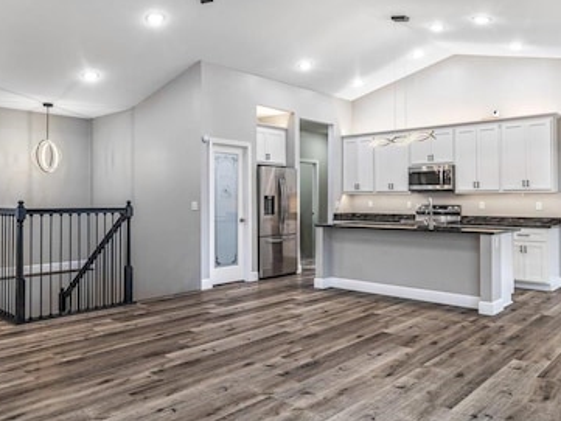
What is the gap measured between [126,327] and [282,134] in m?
4.37

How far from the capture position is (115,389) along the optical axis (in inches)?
125

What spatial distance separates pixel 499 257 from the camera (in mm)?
5547

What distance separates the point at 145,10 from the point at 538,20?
408 centimetres

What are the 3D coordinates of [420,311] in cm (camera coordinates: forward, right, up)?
(544, 150, -109)

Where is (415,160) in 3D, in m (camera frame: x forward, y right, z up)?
(8.29, 2.20, 0.82)

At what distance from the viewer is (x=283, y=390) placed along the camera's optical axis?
3.19m

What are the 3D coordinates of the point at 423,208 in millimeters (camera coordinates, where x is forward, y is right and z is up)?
(6942, 1951, 21)

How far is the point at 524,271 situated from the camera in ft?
22.8

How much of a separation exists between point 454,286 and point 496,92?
11.8 ft

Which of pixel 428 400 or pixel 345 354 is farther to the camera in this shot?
pixel 345 354

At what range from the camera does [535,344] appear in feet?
14.3

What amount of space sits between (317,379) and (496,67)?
246 inches

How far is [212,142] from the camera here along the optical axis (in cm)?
676

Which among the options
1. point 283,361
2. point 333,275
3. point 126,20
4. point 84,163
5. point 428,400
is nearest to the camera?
point 428,400

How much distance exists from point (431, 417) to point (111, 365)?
2244 millimetres

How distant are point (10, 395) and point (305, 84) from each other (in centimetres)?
639

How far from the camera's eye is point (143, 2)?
4.93 m

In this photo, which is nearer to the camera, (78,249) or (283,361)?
(283,361)

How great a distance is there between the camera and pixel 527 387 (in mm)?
3347

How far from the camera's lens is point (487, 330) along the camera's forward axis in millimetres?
4758

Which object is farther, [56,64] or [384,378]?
[56,64]

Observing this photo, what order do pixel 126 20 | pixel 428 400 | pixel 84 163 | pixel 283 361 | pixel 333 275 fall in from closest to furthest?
pixel 428 400 → pixel 283 361 → pixel 126 20 → pixel 333 275 → pixel 84 163
